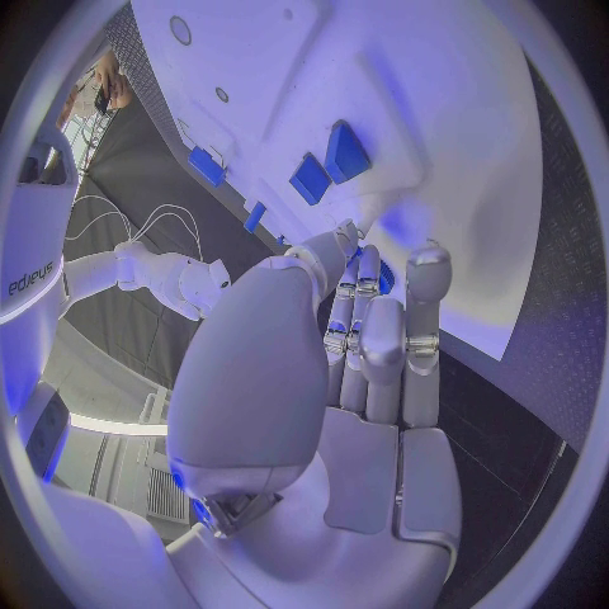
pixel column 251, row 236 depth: 41 inches
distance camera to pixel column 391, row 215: 4 inches
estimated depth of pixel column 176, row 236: 33 inches
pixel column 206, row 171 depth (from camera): 8 inches
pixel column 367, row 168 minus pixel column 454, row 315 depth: -2 inches
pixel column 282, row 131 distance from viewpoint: 4 inches
